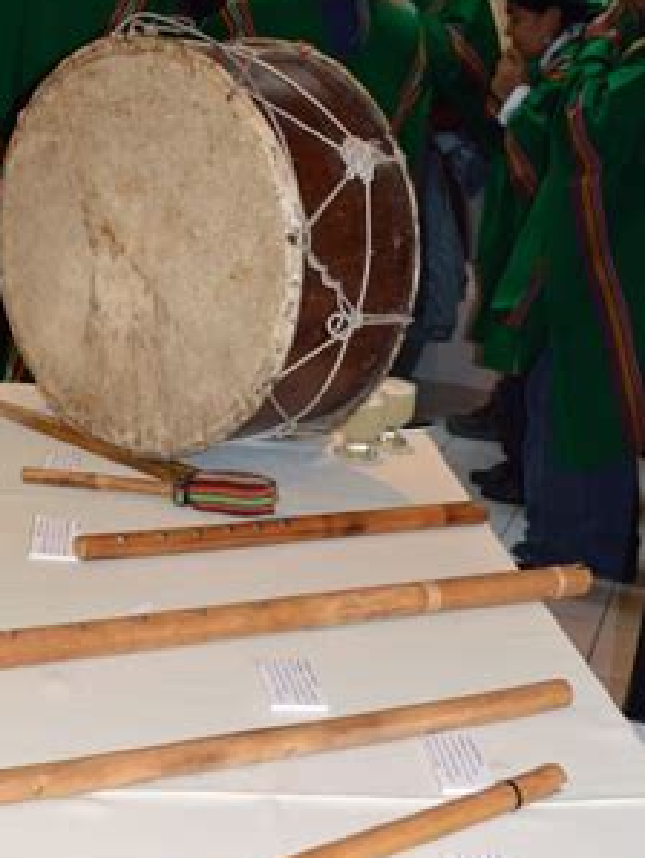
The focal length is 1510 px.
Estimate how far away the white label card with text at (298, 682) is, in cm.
159.6
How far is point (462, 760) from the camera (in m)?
1.466
